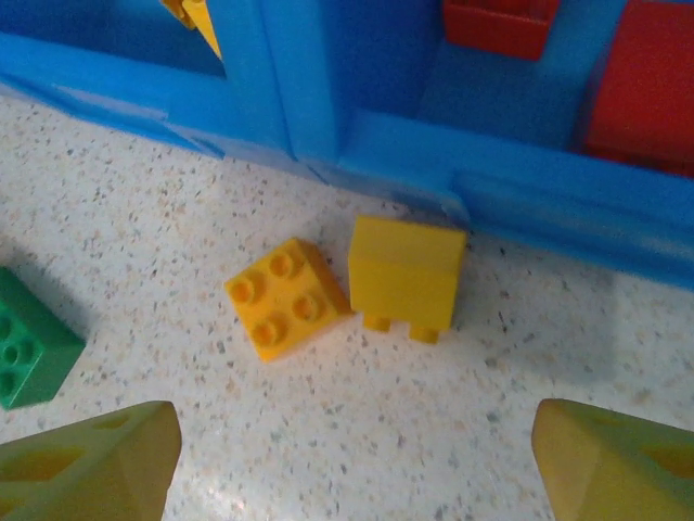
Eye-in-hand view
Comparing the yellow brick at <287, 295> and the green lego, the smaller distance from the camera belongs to the yellow brick.
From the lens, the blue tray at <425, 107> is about 0.147 metres away.
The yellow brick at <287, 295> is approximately 0.034 metres in width.
